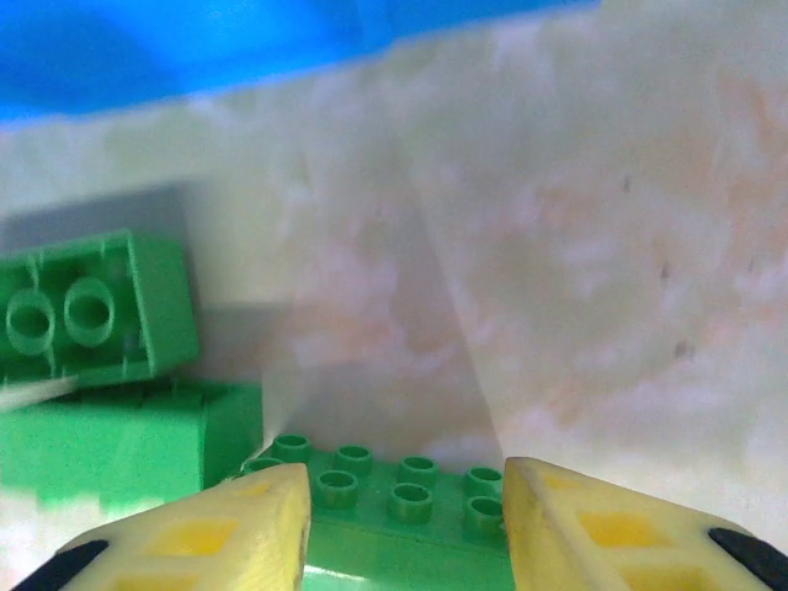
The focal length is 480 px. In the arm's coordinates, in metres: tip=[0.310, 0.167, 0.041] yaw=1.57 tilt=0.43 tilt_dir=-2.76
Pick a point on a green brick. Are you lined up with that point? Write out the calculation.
Green brick: at (373, 541)
Going straight down, the gripper lands at: (409, 475)
Gap right in the image ≈ -0.005 m
Gap up in the image ≈ -0.009 m
Image right, in the arm's axes = (cos(yaw), sin(yaw)) = (cos(1.57), sin(1.57)) = (0.001, 1.000)
Image up, in the arm's axes = (-sin(yaw), cos(yaw)) = (-1.000, 0.001)
Move = gap right × image right + gap up × image up = -0.005 × (0.001, 1.000) + (-0.009) × (-1.000, 0.001) = (0.009, -0.005) m
Goal = tip + move = (0.310, 0.167) + (0.009, -0.005) = (0.319, 0.162) m
Distance to move = √(0.009² + (-0.005)²) = 0.010 m
Lined up (within 0.02 m)? 0.010 < 0.02, so yes
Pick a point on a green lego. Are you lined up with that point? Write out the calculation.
Green lego: at (96, 308)
Going straight down, the gripper lands at: (409, 475)
Gap right in the image ≈ -0.075 m
Gap up in the image ≈ 0.035 m
Image right, in the arm's axes = (cos(yaw), sin(yaw)) = (cos(1.57), sin(1.57)) = (0.001, 1.000)
Image up, in the arm's axes = (-sin(yaw), cos(yaw)) = (-1.000, 0.001)
Move = gap right × image right + gap up × image up = -0.075 × (0.001, 1.000) + 0.035 × (-1.000, 0.001) = (-0.035, -0.075) m
Goal = tip + move = (0.310, 0.167) + (-0.035, -0.075) = (0.275, 0.092) m
Distance to move = √((-0.035)² + (-0.075)²) = 0.083 m
Lined up (within 0.02 m)? 0.083 ≥ 0.02, so no
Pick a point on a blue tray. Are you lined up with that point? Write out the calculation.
Blue tray: at (75, 56)
Going straight down, the gripper lands at: (409, 475)
Gap right in the image ≈ -0.079 m
Gap up in the image ≈ 0.095 m
Image right, in the arm's axes = (cos(yaw), sin(yaw)) = (cos(1.57), sin(1.57)) = (0.001, 1.000)
Image up, in the arm's axes = (-sin(yaw), cos(yaw)) = (-1.000, 0.001)
Move = gap right × image right + gap up × image up = -0.079 × (0.001, 1.000) + 0.095 × (-1.000, 0.001) = (-0.095, -0.079) m
Goal = tip + move = (0.310, 0.167) + (-0.095, -0.079) = (0.215, 0.088) m
Distance to move = √((-0.095)² + (-0.079)²) = 0.124 m
Lined up (within 0.02 m)? 0.124 ≥ 0.02, so no
